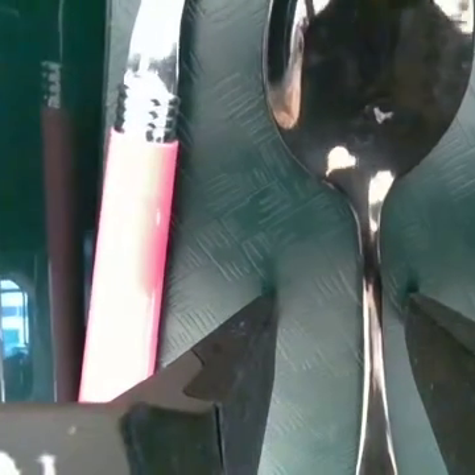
(1) What left-right shift would put the TCP in line with the pink-handled fork at column 136, row 251? Use cm.
Solution: left 5
(2) You're looking through the wrist camera. How would you move to aim straight at the silver spoon at column 370, row 78? Use cm.
Solution: right 0 and up 6
(3) In the hand cam, gripper up or down to aim squarely at the pink-handled fork at column 136, row 251?
Solution: up
